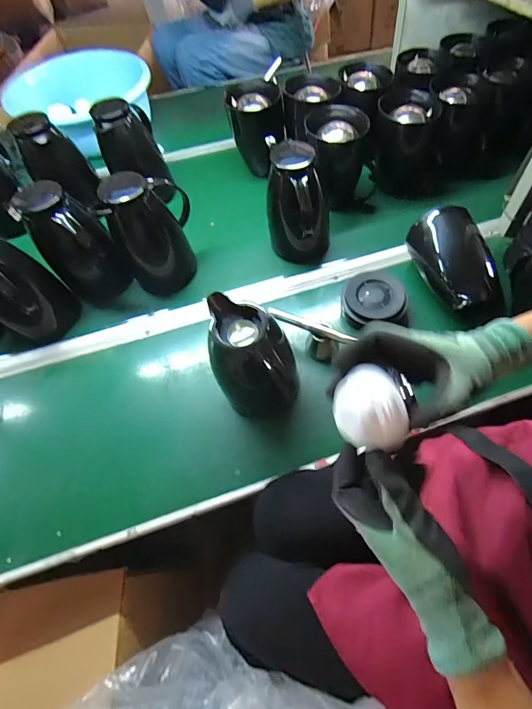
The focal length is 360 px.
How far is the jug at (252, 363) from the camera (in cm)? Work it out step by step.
Endpoints: (223, 293), (243, 417)
Actual size ~ 18.9 cm
Size in the image = sqrt((243 - 223)**2 + (417 - 293)**2) = 126 px
Distance = focal length * actual size / size in the image = 360 * 18.9 / 126 = 54.0 cm
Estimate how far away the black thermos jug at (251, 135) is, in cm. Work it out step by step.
Endpoints: (246, 81), (265, 178)
Actual size ~ 24.0 cm
Size in the image = sqrt((265 - 246)**2 + (178 - 81)**2) = 99 px
Distance = focal length * actual size / size in the image = 360 * 24.0 / 99 = 87.3 cm
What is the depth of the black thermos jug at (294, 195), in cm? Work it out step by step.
Endpoints: (300, 141), (299, 265)
Actual size ~ 24.5 cm
Size in the image = sqrt((300 - 299)**2 + (265 - 141)**2) = 124 px
Distance = focal length * actual size / size in the image = 360 * 24.5 / 124 = 71.1 cm
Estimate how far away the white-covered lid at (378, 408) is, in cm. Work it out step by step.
Endpoints: (372, 364), (372, 451)
Actual size ~ 7.6 cm
Size in the image = 451 - 364 = 87 px
Distance = focal length * actual size / size in the image = 360 * 7.6 / 87 = 31.4 cm
